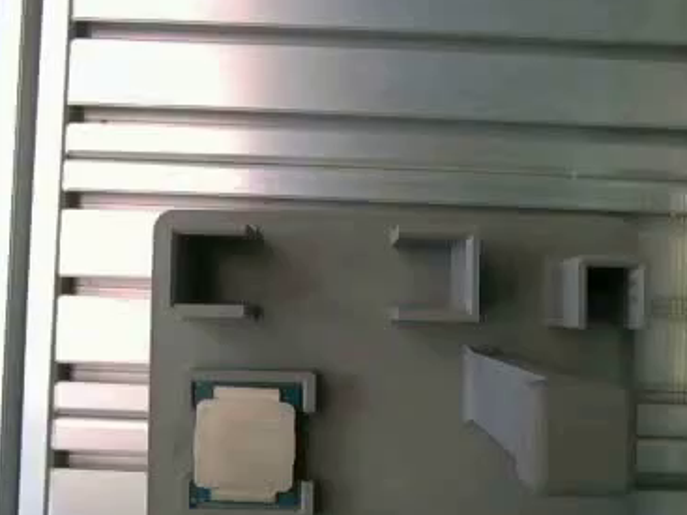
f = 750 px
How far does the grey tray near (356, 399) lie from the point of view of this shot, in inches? roughly 13.1 in
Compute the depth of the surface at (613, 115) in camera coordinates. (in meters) roughly 0.347 m
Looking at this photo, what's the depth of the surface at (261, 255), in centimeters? roughly 33.6 cm
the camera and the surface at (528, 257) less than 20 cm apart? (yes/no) no
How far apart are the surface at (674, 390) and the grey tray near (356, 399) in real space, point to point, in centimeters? roughly 14.7 cm
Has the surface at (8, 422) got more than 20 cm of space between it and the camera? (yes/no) yes
